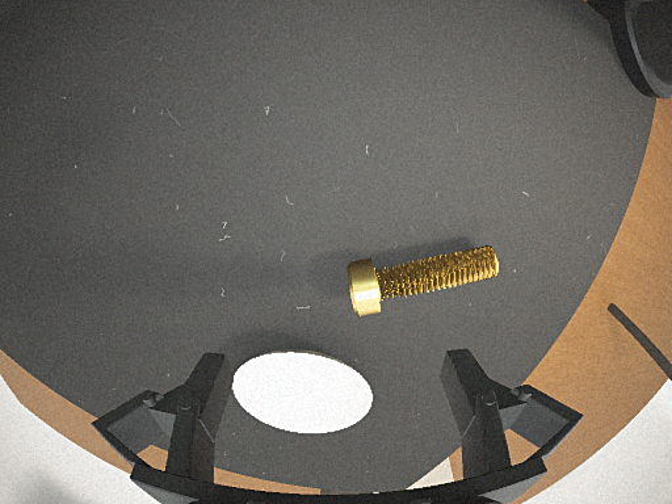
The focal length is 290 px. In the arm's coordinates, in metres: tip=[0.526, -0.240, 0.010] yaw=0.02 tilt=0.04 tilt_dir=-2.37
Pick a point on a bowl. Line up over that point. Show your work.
Bowl: at (302, 391)
Where the gripper would land: (339, 266)
Offset right in the picture: about -0.031 m
Offset up in the picture: about -0.117 m
Picture right, in the arm's axes = (cos(yaw), sin(yaw)) = (cos(0.02), sin(0.02)) = (1.000, 0.020)
Picture up, in the arm's axes = (-sin(yaw), cos(yaw)) = (-0.020, 1.000)
Move = offset right * picture right + offset up * picture up = -0.031 * (1.000, 0.020) + (-0.117) * (-0.020, 1.000) = (-0.029, -0.118) m
New position = tip + move = (0.526, -0.240) + (-0.029, -0.118) = (0.497, -0.358) m
Distance to move = sqrt((-0.029)^2 + (-0.118)^2) = 0.122 m
Lined up before moving (within 0.02 m)? 0.122 >= 0.02, so no
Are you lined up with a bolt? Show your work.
Bolt: at (418, 276)
Where the gripper would land: (339, 266)
Offset right in the picture: about 0.042 m
Offset up in the picture: about 0.005 m (as if seen from straight overhead; perspective puts the point's pixel below the landing spot)
Picture right, in the arm's axes = (cos(yaw), sin(yaw)) = (cos(0.02), sin(0.02)) = (1.000, 0.020)
Picture up, in the arm's axes = (-sin(yaw), cos(yaw)) = (-0.020, 1.000)
Move = offset right * picture right + offset up * picture up = 0.042 * (1.000, 0.020) + 0.005 * (-0.020, 1.000) = (0.042, 0.006) m
New position = tip + move = (0.526, -0.240) + (0.042, 0.006) = (0.568, -0.234) m
Distance to move = sqrt(0.042^2 + 0.006^2) = 0.042 m
Lined up (within 0.02 m)? 0.042 >= 0.02, so no
